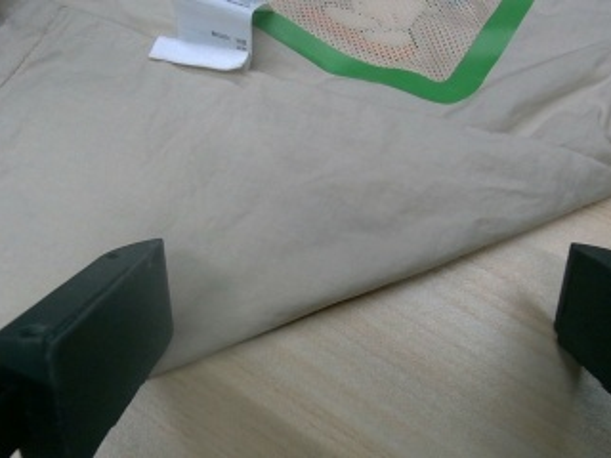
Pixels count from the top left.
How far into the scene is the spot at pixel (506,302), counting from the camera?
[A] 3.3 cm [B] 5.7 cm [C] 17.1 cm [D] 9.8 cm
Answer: D
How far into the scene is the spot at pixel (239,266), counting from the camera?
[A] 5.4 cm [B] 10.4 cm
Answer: B
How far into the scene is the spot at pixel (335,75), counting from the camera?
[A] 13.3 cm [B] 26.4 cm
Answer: A
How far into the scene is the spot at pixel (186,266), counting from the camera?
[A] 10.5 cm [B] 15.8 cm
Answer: A
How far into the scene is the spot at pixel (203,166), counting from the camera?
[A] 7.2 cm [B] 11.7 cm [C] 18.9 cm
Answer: B
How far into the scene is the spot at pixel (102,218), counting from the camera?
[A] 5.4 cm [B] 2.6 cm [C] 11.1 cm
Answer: C
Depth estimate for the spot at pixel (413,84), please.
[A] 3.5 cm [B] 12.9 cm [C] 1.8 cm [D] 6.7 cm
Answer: B
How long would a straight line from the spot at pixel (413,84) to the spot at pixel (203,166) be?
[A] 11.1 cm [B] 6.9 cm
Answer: B
